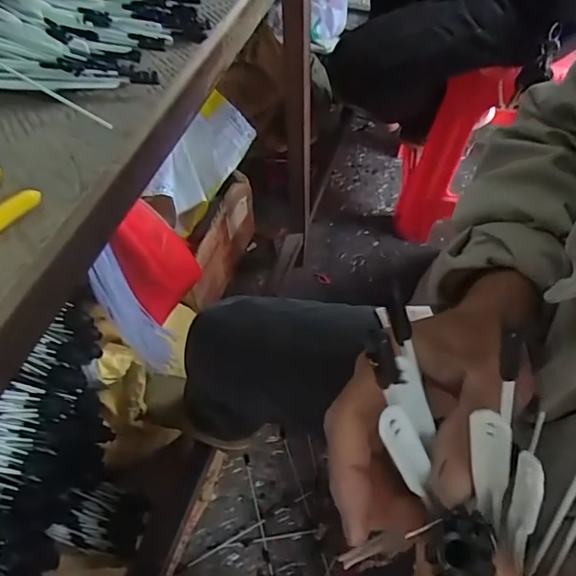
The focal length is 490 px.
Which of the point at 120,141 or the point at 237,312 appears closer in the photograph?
the point at 120,141

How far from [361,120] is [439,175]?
59.1 cm

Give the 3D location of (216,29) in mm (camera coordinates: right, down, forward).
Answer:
(-64, -231, 441)

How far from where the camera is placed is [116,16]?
0.408 metres

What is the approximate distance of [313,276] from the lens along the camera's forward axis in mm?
1286

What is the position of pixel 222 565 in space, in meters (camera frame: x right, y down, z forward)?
(-0.119, 0.506, 0.899)

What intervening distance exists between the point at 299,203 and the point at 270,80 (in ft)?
1.208

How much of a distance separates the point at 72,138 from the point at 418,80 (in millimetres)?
840

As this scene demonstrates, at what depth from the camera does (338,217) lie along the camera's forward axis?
4.626 feet

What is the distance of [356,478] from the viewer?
0.574ft

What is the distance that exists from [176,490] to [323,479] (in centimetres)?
27.8

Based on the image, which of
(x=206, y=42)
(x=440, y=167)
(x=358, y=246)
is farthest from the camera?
(x=358, y=246)

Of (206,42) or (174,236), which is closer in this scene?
(206,42)

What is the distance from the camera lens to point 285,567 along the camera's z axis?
89.5cm

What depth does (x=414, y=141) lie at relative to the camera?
4.433 ft

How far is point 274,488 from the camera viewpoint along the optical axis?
3.200ft

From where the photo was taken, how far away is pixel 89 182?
328mm

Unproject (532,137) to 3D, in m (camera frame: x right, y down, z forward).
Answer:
(0.157, -0.097, 0.318)

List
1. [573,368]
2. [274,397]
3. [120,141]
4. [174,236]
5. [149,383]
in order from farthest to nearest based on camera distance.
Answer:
[149,383]
[174,236]
[274,397]
[120,141]
[573,368]

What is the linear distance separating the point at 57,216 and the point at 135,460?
0.692m

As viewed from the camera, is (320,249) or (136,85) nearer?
(136,85)

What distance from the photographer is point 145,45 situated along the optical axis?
15.26 inches

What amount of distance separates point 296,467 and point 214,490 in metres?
0.166
